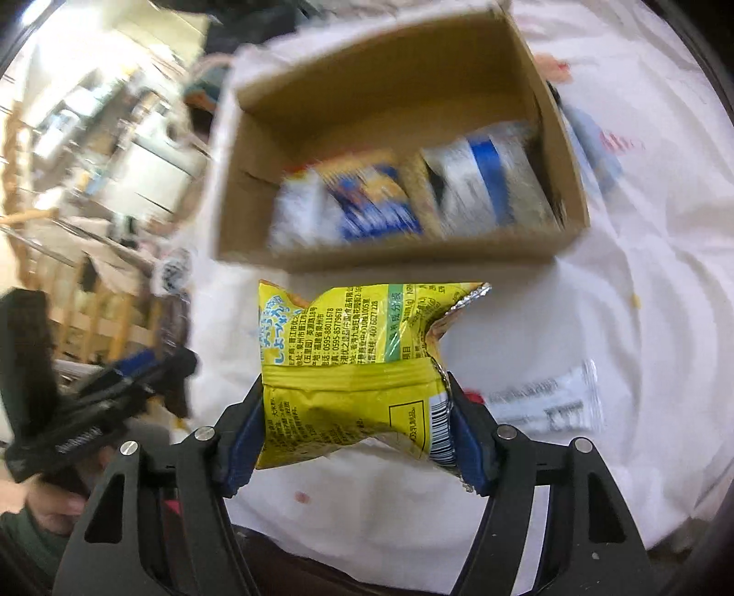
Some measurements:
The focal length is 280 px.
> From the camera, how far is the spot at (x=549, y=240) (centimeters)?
13.2 centimeters.
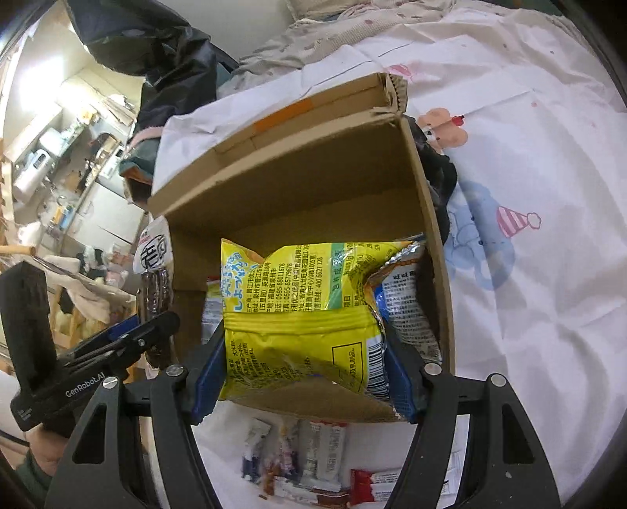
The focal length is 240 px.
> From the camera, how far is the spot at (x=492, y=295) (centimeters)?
16.8 centimeters.
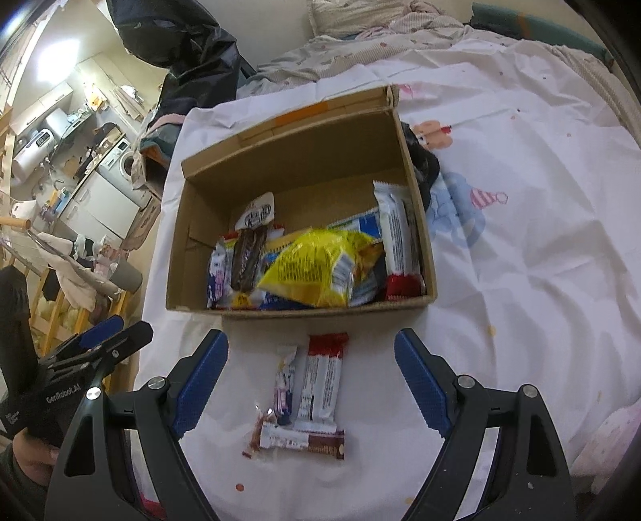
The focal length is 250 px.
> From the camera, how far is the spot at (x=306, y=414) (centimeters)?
20.9 centimeters.
